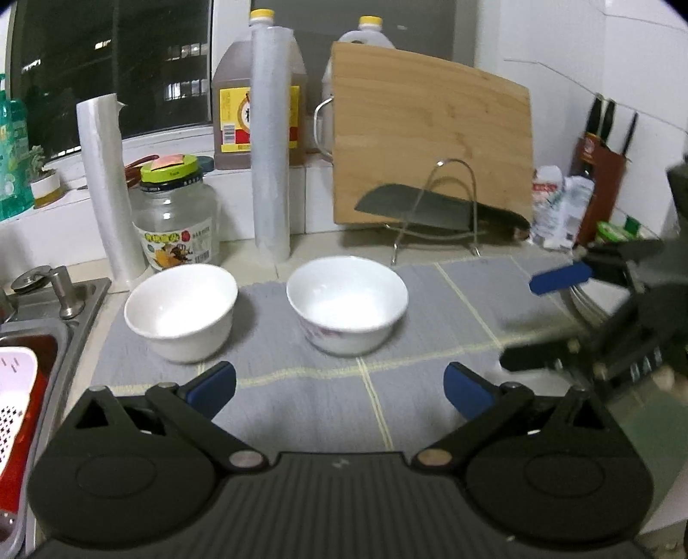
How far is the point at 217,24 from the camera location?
1.153ft

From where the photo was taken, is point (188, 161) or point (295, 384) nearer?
point (295, 384)

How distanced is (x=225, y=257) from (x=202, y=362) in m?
0.19

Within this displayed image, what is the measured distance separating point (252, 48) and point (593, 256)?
0.38m

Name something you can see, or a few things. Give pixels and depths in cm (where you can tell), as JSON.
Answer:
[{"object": "wire stand", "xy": [438, 211]}, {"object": "flower-patterned bowl", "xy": [347, 304], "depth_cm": 33.4}, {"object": "glass jar", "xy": [173, 219]}]

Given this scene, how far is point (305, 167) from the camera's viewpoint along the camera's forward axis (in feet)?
1.43

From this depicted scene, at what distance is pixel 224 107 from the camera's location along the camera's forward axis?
0.37 metres

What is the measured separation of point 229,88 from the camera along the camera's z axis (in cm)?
35.3

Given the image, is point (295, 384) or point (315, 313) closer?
point (295, 384)

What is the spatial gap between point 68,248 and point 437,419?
0.57m

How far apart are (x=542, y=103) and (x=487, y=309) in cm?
46.6

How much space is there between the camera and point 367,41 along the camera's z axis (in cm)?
37.9

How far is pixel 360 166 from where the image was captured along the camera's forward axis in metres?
0.38

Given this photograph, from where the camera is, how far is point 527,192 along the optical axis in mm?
463

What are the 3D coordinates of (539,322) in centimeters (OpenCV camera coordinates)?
(24.7, 4.4, 34.2)

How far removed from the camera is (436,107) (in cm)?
38.5

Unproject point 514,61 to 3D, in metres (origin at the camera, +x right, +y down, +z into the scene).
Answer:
(0.354, -0.460, 0.457)

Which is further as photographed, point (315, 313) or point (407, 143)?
point (407, 143)
